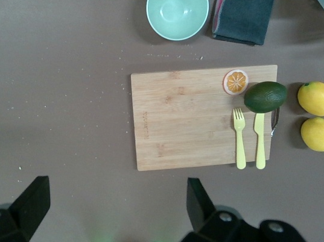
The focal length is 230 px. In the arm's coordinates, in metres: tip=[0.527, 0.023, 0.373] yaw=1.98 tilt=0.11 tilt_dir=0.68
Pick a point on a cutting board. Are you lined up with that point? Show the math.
Cutting board: at (183, 118)
Where the gripper would land: (124, 89)
Offset right in the picture ≈ 0.132 m
Offset up in the picture ≈ -0.068 m
Picture right, in the arm's axes = (cos(yaw), sin(yaw)) = (cos(1.98), sin(1.98)) = (-0.398, 0.917)
Picture up, in the arm's axes = (-sin(yaw), cos(yaw)) = (-0.917, -0.398)
Move = offset right · picture right + offset up · picture up = 0.132 · (-0.398, 0.917) + (-0.068) · (-0.917, -0.398) = (0.010, 0.148) m
New position = tip + move = (0.527, 0.023) + (0.010, 0.148) = (0.537, 0.171) m
Distance to move = √(0.010² + 0.148²) = 0.148 m
Lined up (within 0.02 m)? 0.148 ≥ 0.02, so no
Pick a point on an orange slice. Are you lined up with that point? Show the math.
Orange slice: at (236, 81)
Where the gripper would land: (124, 89)
Offset right in the picture ≈ 0.247 m
Offset up in the picture ≈ 0.016 m
Picture right, in the arm's axes = (cos(yaw), sin(yaw)) = (cos(1.98), sin(1.98)) = (-0.398, 0.917)
Picture up, in the arm's axes = (-sin(yaw), cos(yaw)) = (-0.917, -0.398)
Move = offset right · picture right + offset up · picture up = 0.247 · (-0.398, 0.917) + 0.016 · (-0.917, -0.398) = (-0.113, 0.220) m
New position = tip + move = (0.527, 0.023) + (-0.113, 0.220) = (0.414, 0.243) m
Distance to move = √((-0.113)² + 0.220²) = 0.247 m
Lined up (within 0.02 m)? 0.247 ≥ 0.02, so no
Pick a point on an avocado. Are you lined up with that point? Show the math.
Avocado: at (265, 96)
Where the gripper would land: (124, 89)
Offset right in the picture ≈ 0.286 m
Offset up in the picture ≈ -0.006 m
Picture right, in the arm's axes = (cos(yaw), sin(yaw)) = (cos(1.98), sin(1.98)) = (-0.398, 0.917)
Picture up, in the arm's axes = (-sin(yaw), cos(yaw)) = (-0.917, -0.398)
Move = offset right · picture right + offset up · picture up = 0.286 · (-0.398, 0.917) + (-0.006) · (-0.917, -0.398) = (-0.108, 0.265) m
New position = tip + move = (0.527, 0.023) + (-0.108, 0.265) = (0.419, 0.288) m
Distance to move = √((-0.108)² + 0.265²) = 0.286 m
Lined up (within 0.02 m)? 0.286 ≥ 0.02, so no
